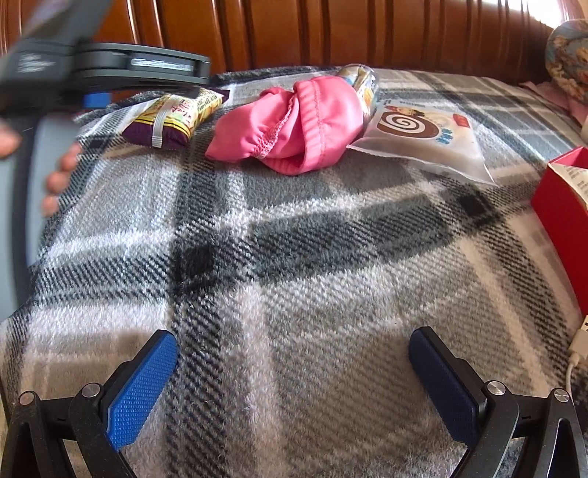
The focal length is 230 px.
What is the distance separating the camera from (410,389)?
0.254 feet

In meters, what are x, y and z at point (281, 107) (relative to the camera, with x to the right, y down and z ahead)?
(-0.010, -0.090, 0.143)

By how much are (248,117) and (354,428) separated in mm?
181

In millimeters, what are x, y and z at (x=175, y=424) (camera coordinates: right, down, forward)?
(-54, 83, 70)

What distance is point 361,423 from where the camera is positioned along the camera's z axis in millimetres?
71

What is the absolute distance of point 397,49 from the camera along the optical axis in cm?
30.5

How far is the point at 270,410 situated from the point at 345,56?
1.495ft

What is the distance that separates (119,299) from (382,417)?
0.147 metres

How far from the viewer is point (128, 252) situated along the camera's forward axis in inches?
4.76

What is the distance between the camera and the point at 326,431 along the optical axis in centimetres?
7.1

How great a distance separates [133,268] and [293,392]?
11.1cm

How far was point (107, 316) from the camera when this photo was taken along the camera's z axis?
0.097m

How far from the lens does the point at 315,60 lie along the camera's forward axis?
302 millimetres

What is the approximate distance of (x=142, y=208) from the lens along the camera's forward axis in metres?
0.143

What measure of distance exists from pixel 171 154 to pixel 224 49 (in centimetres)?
22.1

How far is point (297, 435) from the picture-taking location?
7.0cm

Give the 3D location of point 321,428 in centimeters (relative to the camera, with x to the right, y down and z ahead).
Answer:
(1.0, 7.7, 7.2)
